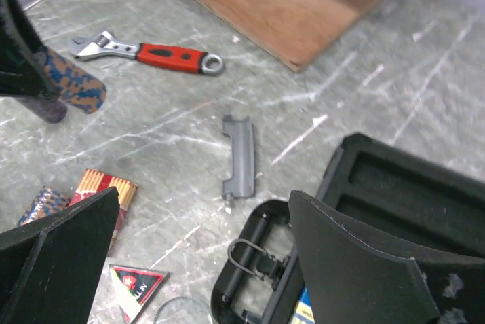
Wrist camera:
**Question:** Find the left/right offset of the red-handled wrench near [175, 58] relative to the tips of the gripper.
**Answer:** Roughly 51 mm left for the red-handled wrench near [175, 58].

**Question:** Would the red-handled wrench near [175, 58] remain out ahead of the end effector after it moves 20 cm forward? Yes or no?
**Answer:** yes

